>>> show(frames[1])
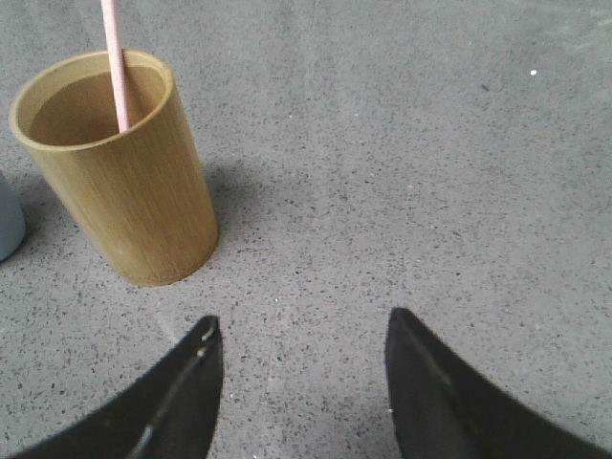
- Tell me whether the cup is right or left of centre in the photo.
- left
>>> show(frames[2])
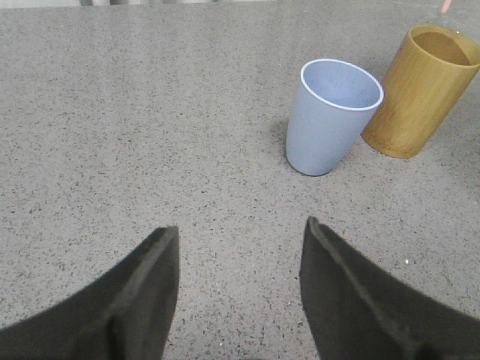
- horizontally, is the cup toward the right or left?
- right
